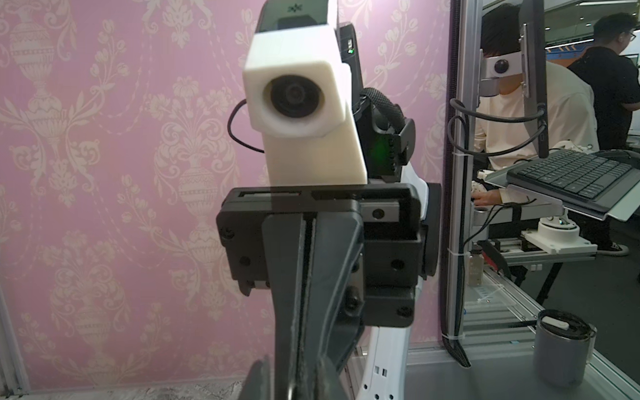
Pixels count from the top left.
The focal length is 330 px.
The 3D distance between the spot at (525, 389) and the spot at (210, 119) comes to 79.0 cm.
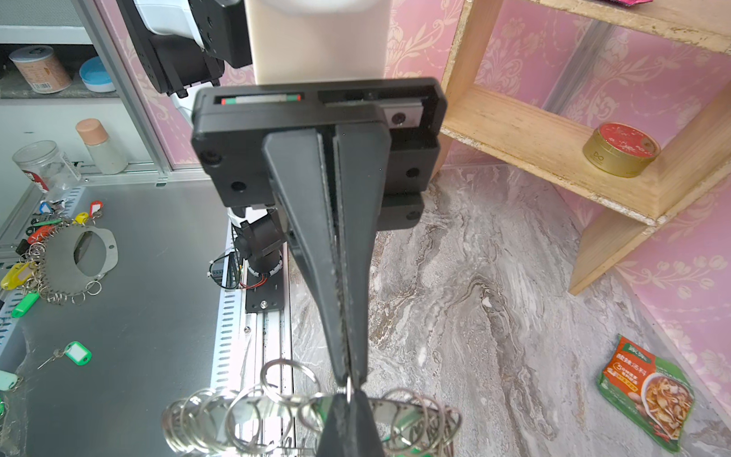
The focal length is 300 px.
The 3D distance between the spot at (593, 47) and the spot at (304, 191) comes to 91.8 cm.
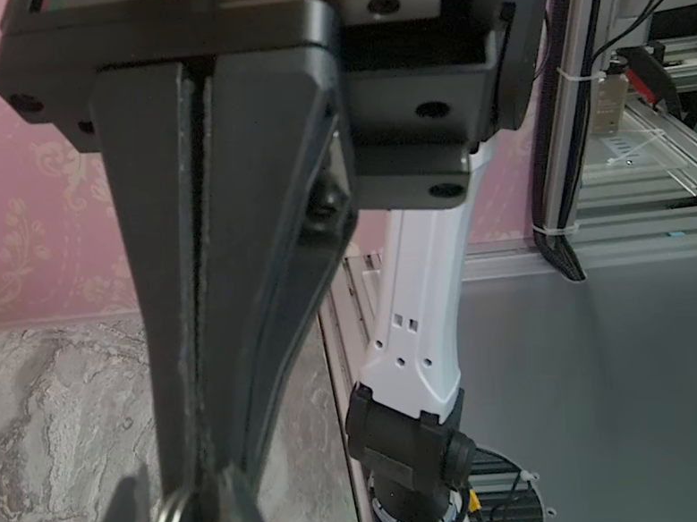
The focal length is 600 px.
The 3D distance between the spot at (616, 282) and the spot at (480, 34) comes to 74.1 cm.
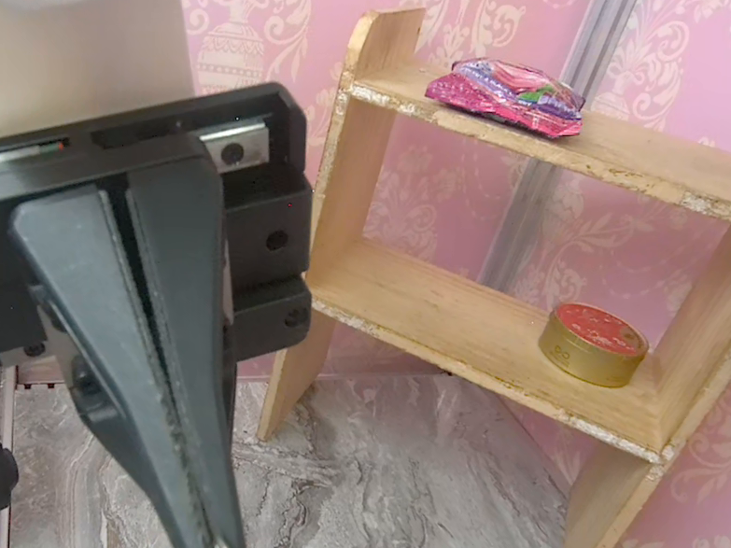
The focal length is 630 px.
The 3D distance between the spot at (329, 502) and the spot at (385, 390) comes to 25.6 cm.
